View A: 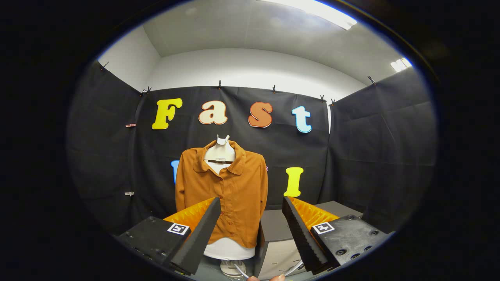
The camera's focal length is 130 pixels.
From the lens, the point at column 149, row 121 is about 830 millimeters away.
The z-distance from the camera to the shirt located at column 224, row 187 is 522 millimeters.
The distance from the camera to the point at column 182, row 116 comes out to 907 millimeters.
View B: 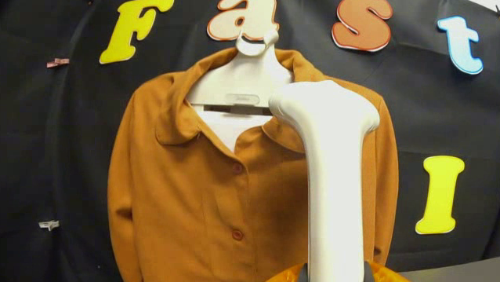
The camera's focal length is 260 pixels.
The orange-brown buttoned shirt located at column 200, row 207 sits 329 millimeters from the camera.
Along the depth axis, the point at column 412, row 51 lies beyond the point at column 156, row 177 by 321 millimeters.
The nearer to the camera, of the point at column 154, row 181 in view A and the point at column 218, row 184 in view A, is the point at column 218, row 184 in view A.
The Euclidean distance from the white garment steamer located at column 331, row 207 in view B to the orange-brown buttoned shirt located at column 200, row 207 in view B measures 247 millimeters.
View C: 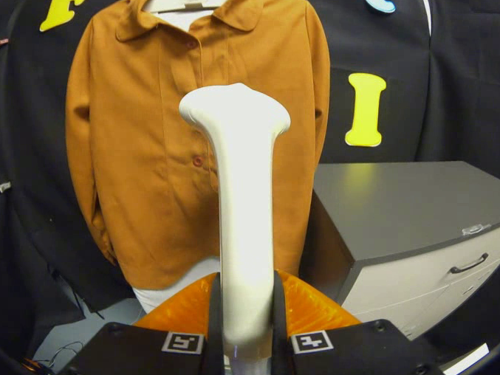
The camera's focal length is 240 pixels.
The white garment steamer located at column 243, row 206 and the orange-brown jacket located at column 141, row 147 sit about 273 millimeters from each other.
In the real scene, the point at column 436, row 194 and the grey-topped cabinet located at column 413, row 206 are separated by 89 millimeters, point to point.
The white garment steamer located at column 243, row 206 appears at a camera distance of 128 millimeters.
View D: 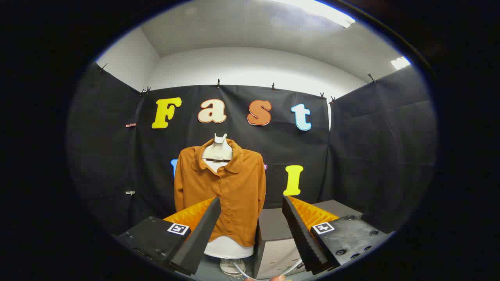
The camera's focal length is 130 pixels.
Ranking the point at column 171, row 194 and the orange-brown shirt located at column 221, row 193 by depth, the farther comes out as the point at column 171, row 194.
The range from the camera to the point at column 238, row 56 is 1070 millimeters.
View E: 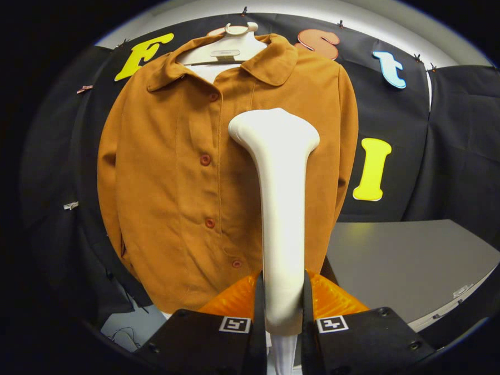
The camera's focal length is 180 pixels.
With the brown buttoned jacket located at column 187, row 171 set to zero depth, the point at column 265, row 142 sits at -97 millimeters.
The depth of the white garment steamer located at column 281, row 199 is 126 millimeters.
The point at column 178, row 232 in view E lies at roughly 260 millimeters from the camera.
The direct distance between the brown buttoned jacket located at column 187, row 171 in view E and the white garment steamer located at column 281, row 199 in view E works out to 163 millimeters.
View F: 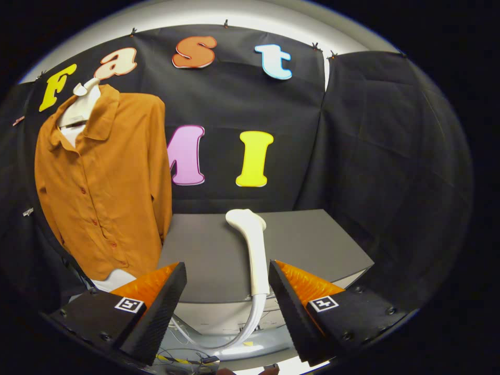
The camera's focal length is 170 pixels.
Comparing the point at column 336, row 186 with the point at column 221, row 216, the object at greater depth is the point at column 336, row 186.
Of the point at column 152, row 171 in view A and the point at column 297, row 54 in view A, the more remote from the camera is the point at column 297, row 54 in view A.
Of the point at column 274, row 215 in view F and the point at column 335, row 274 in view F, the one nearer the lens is the point at column 335, row 274 in view F.
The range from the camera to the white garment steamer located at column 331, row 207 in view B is 116 millimeters.
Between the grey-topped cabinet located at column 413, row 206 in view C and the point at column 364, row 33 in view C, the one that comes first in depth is the grey-topped cabinet located at column 413, row 206 in view C.
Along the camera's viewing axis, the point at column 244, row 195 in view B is 318 millimeters out.
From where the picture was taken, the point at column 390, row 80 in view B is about 686 millimeters away.
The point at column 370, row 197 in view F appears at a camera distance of 616 millimeters.
